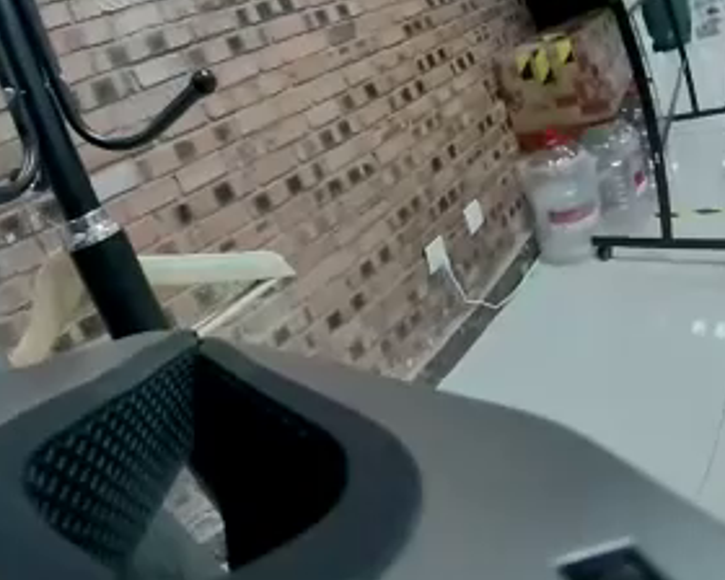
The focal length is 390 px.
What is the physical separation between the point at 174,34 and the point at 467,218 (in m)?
1.06

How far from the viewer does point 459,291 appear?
4.466 feet

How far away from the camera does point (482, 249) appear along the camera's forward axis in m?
1.43

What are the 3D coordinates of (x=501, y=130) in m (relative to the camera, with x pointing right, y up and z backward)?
(0.547, 0.552, -1.446)

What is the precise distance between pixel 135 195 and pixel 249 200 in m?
0.25

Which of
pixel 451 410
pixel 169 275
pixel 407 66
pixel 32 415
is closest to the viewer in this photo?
pixel 32 415

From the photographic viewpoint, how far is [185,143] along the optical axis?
0.67 m

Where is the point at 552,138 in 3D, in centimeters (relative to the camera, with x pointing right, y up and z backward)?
(73.5, 50.2, -143.1)

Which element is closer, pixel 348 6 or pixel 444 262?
pixel 348 6

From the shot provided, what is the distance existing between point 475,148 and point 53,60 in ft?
4.40

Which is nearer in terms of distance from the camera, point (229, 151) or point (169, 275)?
point (169, 275)

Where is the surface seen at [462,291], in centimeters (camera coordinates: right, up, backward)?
(32.1, -1.0, -137.1)

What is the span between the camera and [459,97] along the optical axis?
1.25 metres

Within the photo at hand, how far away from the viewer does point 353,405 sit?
0.09 metres

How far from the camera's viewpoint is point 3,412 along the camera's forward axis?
0.06 m

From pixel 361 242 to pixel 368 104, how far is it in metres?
0.36

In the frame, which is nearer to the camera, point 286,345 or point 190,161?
point 190,161

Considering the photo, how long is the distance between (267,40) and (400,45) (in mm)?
467

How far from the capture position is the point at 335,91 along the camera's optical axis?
897 millimetres

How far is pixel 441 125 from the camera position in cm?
119.6

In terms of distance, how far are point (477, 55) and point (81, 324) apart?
1.50 meters

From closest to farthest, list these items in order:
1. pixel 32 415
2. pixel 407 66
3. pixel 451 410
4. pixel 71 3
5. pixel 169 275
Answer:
1. pixel 32 415
2. pixel 451 410
3. pixel 169 275
4. pixel 71 3
5. pixel 407 66

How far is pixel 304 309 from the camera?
94.6cm
